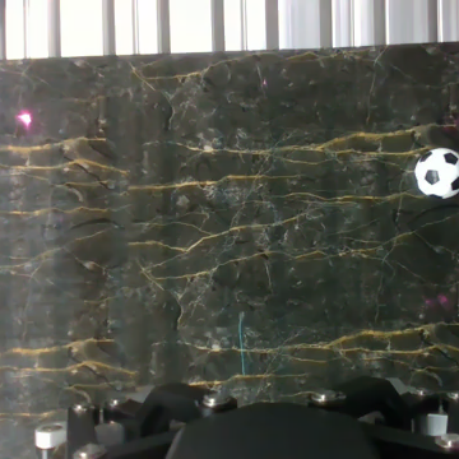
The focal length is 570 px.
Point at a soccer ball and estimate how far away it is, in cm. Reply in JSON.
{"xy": [440, 170], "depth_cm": 39.0}
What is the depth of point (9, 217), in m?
0.42
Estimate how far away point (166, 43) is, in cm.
42.3
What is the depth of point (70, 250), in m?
0.42
